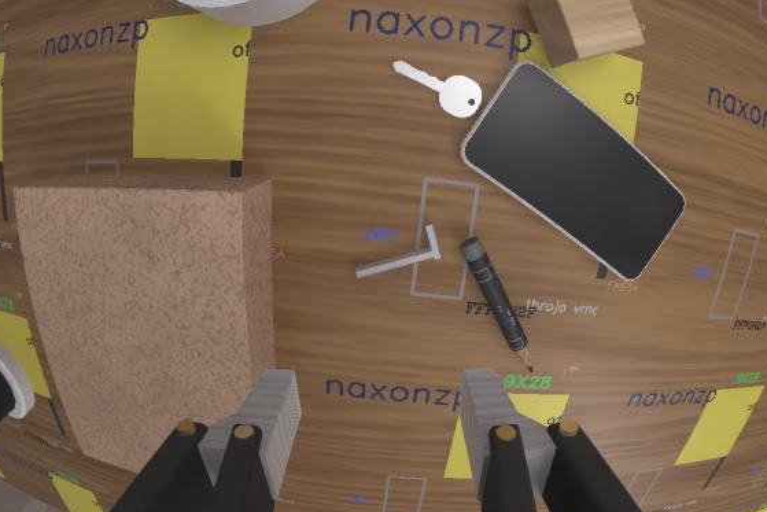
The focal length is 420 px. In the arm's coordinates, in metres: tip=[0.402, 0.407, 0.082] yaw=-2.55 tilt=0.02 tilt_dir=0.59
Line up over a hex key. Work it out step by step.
Hex key: at (406, 258)
Spot straight below the gripper: (392, 249)
Offset right in the picture ≈ 0.009 m
Offset up in the picture ≈ -0.004 m
Picture right, in the arm's axes = (cos(yaw), sin(yaw)) = (cos(-2.55), sin(-2.55)) = (-0.830, -0.558)
Picture up, in the arm's axes = (-sin(yaw), cos(yaw)) = (0.558, -0.830)
Move = offset right × picture right + offset up × picture up = 0.009 × (-0.830, -0.558) + (-0.004) × (0.558, -0.830) = (-0.010, -0.002) m
Goal = tip + move = (0.402, 0.407) + (-0.010, -0.002) = (0.392, 0.405) m
Distance to move = √((-0.010)² + (-0.002)²) = 0.010 m
Lined up to begin with (within 0.02 m)? 0.010 < 0.02, so yes
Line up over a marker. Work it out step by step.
Marker: at (496, 298)
Spot straight below the gripper: (392, 249)
Offset right in the picture ≈ 0.063 m
Offset up in the picture ≈ -0.028 m
Picture right, in the arm's axes = (cos(yaw), sin(yaw)) = (cos(-2.55), sin(-2.55)) = (-0.830, -0.558)
Picture up, in the arm's axes = (-sin(yaw), cos(yaw)) = (0.558, -0.830)
Move = offset right × picture right + offset up × picture up = 0.063 × (-0.830, -0.558) + (-0.028) × (0.558, -0.830) = (-0.068, -0.012) m
Goal = tip + move = (0.402, 0.407) + (-0.068, -0.012) = (0.334, 0.395) m
Distance to move = √((-0.068)² + (-0.012)²) = 0.069 m
Lined up to begin with (within 0.02 m)? 0.069 ≥ 0.02, so no
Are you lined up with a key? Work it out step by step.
Key: at (447, 91)
Spot straight below the gripper: (392, 249)
Offset right in the picture ≈ 0.033 m
Offset up in the picture ≈ 0.094 m
Picture right, in the arm's axes = (cos(yaw), sin(yaw)) = (cos(-2.55), sin(-2.55)) = (-0.830, -0.558)
Picture up, in the arm's axes = (-sin(yaw), cos(yaw)) = (0.558, -0.830)
Move = offset right × picture right + offset up × picture up = 0.033 × (-0.830, -0.558) + 0.094 × (0.558, -0.830) = (0.025, -0.096) m
Goal = tip + move = (0.402, 0.407) + (0.025, -0.096) = (0.427, 0.311) m
Distance to move = √(0.025² + (-0.096)²) = 0.099 m
Lined up (within 0.02 m)? 0.099 ≥ 0.02, so no
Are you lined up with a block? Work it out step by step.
Block: at (585, 18)
Spot straight below the gripper: (392, 249)
Offset right in the picture ≈ 0.099 m
Offset up in the picture ≈ 0.133 m
Picture right, in the arm's axes = (cos(yaw), sin(yaw)) = (cos(-2.55), sin(-2.55)) = (-0.830, -0.558)
Picture up, in the arm's axes = (-sin(yaw), cos(yaw)) = (0.558, -0.830)
Move = offset right × picture right + offset up × picture up = 0.099 × (-0.830, -0.558) + 0.133 × (0.558, -0.830) = (-0.008, -0.166) m
Goal = tip + move = (0.402, 0.407) + (-0.008, -0.166) = (0.394, 0.241) m
Distance to move = √((-0.008)² + (-0.166)²) = 0.166 m
Lined up (within 0.02 m)? 0.166 ≥ 0.02, so no
